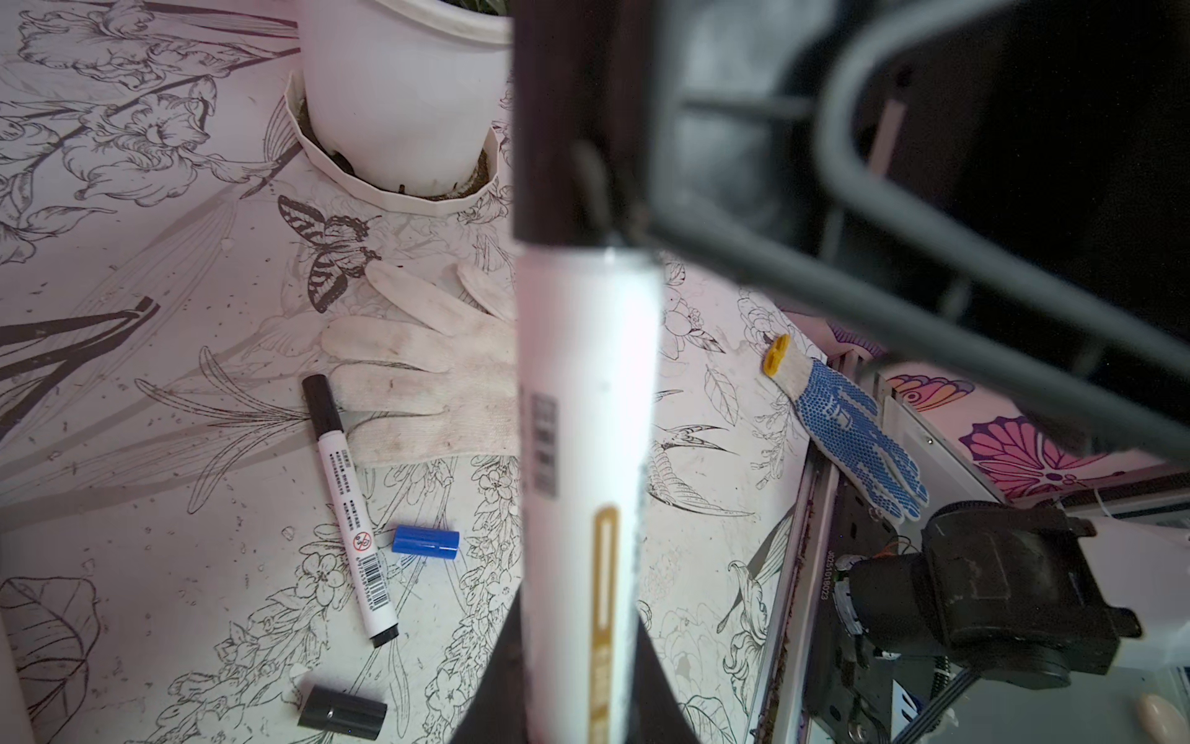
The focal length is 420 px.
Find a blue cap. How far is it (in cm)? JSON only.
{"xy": [436, 544], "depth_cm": 23.0}
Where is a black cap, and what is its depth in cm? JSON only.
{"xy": [320, 401], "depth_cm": 23.4}
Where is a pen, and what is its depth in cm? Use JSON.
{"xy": [365, 564], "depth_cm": 20.9}
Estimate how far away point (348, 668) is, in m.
0.20
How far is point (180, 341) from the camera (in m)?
0.23
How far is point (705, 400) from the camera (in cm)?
38.8
